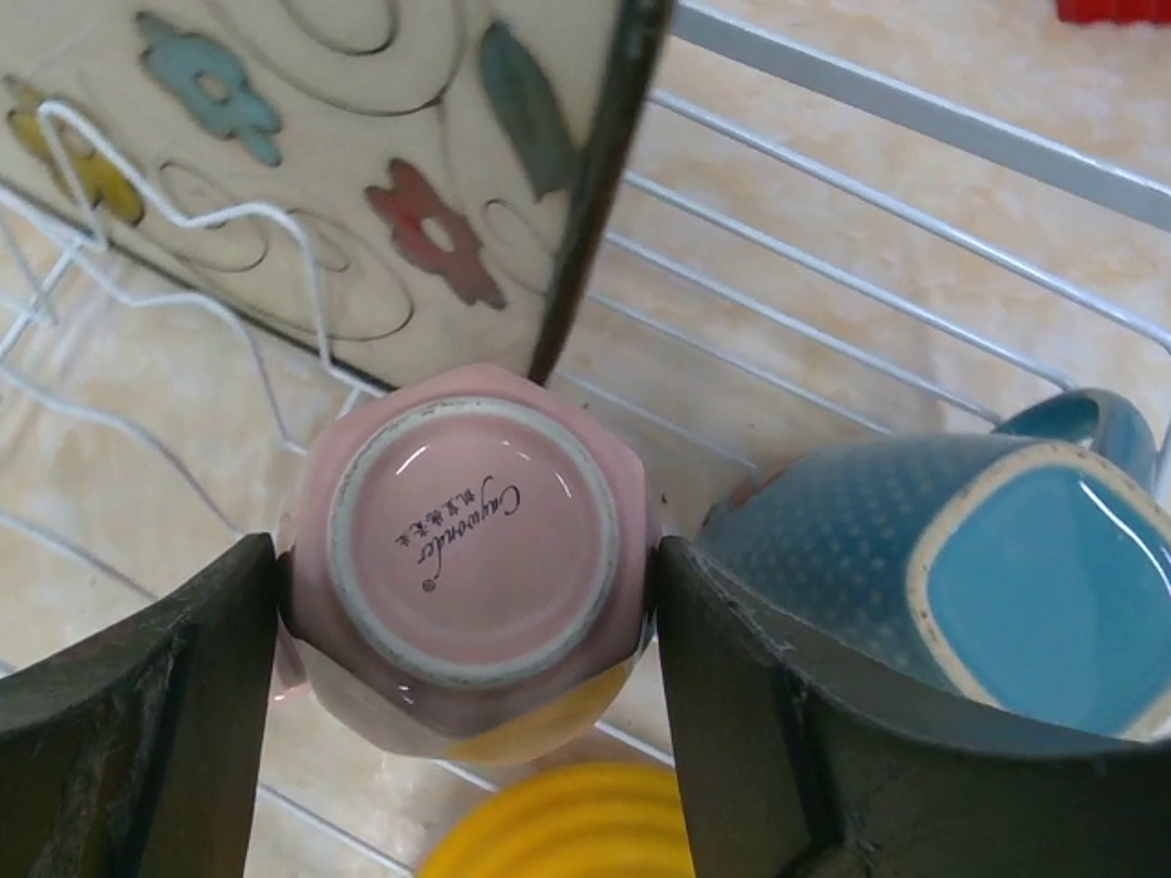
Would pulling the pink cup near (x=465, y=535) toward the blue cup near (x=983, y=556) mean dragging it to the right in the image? Yes
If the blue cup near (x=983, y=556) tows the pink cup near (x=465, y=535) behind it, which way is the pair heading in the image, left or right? Right
